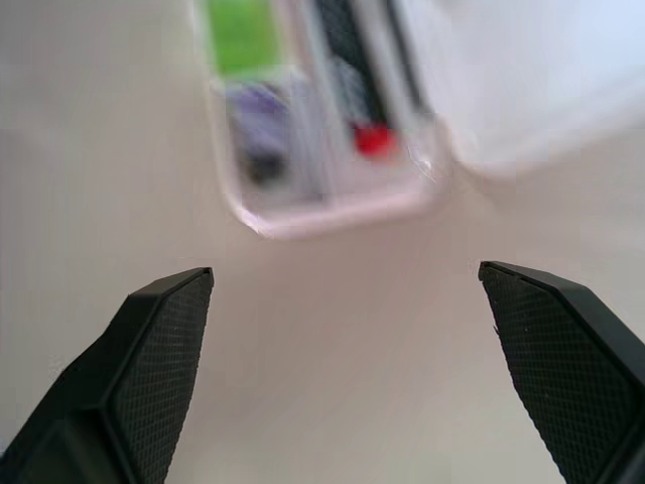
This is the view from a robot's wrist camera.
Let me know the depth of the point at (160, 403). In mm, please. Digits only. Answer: 69
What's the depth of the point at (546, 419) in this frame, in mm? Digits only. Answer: 74
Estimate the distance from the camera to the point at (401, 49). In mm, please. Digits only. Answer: 179
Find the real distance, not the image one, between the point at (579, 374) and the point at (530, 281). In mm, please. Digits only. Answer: 21
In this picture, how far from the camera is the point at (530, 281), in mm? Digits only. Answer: 81
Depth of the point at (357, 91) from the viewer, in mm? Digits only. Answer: 178
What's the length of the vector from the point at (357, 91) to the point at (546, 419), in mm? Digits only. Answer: 148
